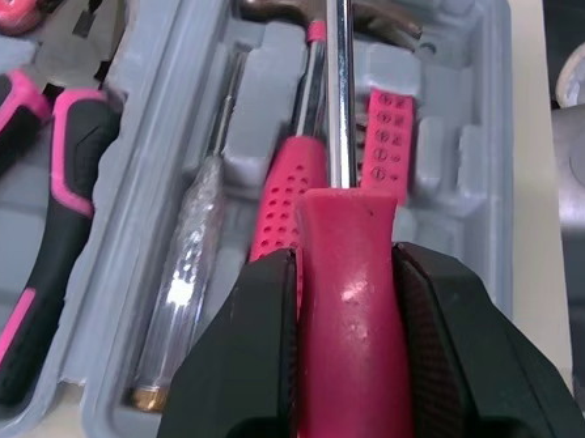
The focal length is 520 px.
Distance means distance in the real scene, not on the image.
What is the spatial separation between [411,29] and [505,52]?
38 millimetres

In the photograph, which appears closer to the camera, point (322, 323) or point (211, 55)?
point (322, 323)

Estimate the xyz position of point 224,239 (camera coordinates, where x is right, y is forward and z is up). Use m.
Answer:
(-0.023, 0.170, -0.007)

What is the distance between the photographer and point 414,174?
0.586 ft

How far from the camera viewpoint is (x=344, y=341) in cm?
8.1

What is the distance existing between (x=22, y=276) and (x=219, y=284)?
0.201 feet

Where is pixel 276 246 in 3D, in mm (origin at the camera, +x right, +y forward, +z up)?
(-5, 162, -9)

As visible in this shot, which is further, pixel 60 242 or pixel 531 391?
pixel 60 242

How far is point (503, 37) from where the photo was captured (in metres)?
0.202

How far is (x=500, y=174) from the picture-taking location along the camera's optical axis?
0.576 ft

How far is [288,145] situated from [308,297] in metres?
0.098

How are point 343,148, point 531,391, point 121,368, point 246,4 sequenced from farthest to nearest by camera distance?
point 246,4 > point 121,368 > point 343,148 > point 531,391

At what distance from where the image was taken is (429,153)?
180 millimetres

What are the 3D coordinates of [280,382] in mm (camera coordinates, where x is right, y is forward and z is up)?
(-2, 62, -20)

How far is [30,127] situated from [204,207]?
0.067 meters

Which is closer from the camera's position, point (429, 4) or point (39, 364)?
point (39, 364)

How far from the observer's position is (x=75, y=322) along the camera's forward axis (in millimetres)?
152

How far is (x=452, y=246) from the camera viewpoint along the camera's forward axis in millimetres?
174

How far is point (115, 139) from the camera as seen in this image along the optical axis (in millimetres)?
181

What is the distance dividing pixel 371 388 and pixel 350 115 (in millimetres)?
57

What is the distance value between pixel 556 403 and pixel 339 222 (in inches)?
1.70

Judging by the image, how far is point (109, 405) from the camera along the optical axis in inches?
5.56

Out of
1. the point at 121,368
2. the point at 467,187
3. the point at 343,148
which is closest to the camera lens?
the point at 343,148
